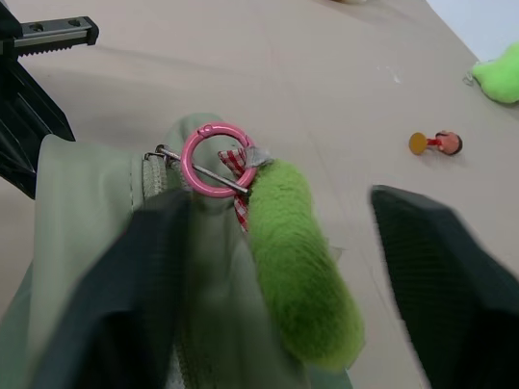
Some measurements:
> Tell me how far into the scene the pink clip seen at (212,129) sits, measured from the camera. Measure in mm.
118 millimetres.
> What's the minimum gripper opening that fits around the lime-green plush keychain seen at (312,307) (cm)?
1.8 centimetres.
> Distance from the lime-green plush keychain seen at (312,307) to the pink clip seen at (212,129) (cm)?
6.0 centimetres.
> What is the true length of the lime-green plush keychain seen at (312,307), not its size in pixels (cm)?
5.2 centimetres.
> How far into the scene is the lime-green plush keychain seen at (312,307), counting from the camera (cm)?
8.3 centimetres.
